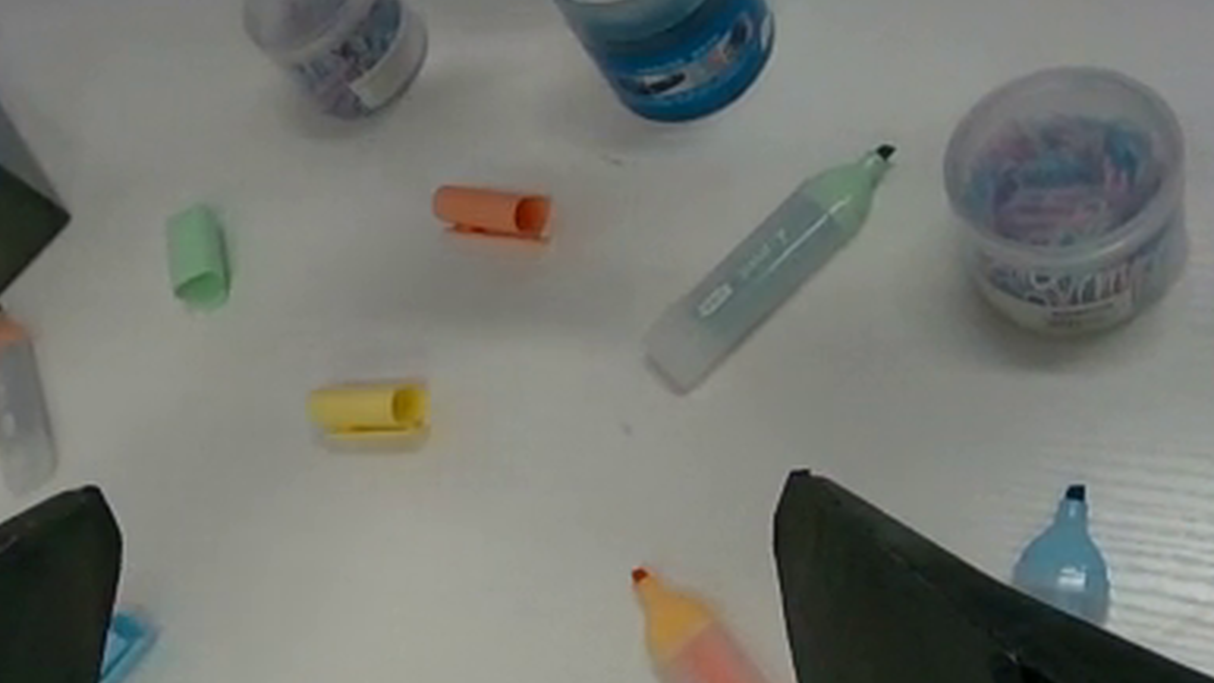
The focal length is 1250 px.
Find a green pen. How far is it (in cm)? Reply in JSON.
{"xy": [819, 215], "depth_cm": 40.1}
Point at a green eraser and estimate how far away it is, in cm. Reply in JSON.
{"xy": [199, 259], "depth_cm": 52.1}
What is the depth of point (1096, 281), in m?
0.332
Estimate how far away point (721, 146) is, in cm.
44.2
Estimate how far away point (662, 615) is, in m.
0.376
